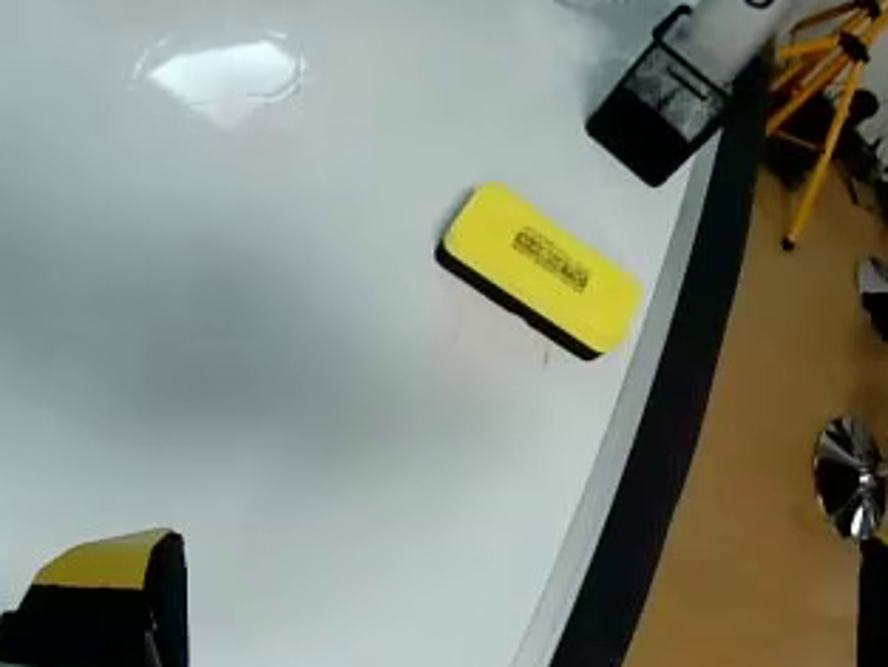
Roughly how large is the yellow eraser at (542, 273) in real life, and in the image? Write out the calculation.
Physical span ≈ 11.0 cm
Edge pixels: (457, 215), (625, 331)
Apparent span = √((625 - 457)² + (331 - 215)²) = 204 px
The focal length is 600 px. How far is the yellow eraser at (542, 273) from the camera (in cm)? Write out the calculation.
Depth = focal length × physical span / apparent span = 600 × 11.0 / 204 = 32.4 cm
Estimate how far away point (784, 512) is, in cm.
133.9
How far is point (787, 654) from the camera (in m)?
1.154
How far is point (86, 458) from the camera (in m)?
0.200
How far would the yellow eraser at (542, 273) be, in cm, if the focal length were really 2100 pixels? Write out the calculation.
Depth = focal length × physical span / apparent span = 2100 × 11.0 / 204 = 113.2 cm
